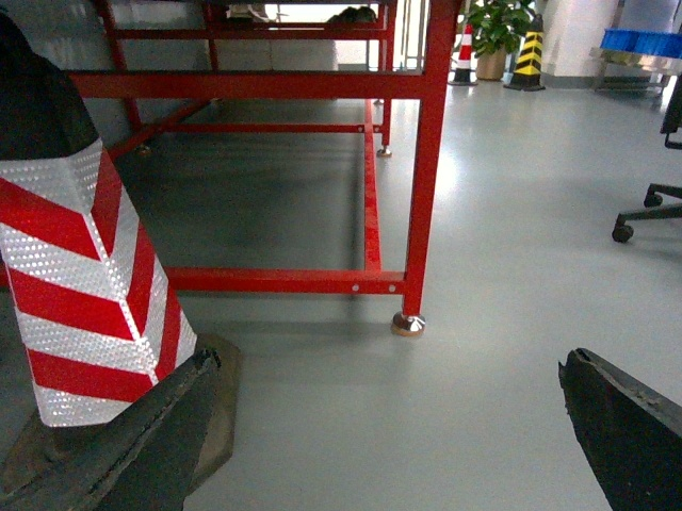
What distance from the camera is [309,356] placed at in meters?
0.947

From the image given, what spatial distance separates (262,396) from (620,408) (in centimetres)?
83.5

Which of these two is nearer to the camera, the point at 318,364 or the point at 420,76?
the point at 420,76

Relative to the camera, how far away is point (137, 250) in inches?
25.86

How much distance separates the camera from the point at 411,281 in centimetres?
93.7

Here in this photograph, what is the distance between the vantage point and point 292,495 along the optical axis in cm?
67.8

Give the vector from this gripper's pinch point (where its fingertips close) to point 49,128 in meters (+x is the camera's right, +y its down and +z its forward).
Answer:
(-0.362, -0.184, 0.399)

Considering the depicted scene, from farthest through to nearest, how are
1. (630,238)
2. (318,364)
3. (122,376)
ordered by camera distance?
(630,238) → (318,364) → (122,376)

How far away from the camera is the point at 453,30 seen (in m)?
0.665

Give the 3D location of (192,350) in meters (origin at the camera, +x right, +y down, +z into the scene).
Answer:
(-0.298, 0.166, 0.814)

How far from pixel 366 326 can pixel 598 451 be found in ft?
3.135

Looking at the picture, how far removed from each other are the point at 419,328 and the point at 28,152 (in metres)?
0.796

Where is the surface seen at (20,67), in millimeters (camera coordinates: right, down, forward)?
(-369, -223, 478)

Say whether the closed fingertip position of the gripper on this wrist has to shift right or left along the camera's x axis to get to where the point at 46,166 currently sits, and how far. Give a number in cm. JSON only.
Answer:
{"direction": "left", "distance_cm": 37.4}

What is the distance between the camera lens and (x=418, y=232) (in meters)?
0.870

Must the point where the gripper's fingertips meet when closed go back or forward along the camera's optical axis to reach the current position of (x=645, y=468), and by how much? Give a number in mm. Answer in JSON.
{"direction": "back", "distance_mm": 28}

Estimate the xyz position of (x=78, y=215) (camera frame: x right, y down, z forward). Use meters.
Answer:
(-0.344, -0.062, 0.541)

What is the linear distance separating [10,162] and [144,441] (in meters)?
0.586

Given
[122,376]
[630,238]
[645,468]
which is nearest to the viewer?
[645,468]

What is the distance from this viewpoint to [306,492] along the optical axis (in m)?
0.682

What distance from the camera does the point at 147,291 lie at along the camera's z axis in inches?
26.38

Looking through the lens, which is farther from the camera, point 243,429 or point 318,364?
point 318,364

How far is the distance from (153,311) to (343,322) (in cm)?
47.7

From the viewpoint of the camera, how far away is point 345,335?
100.3 cm

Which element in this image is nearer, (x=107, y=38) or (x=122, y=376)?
(x=122, y=376)

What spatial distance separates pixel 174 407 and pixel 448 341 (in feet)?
3.143

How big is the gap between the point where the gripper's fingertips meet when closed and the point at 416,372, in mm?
843
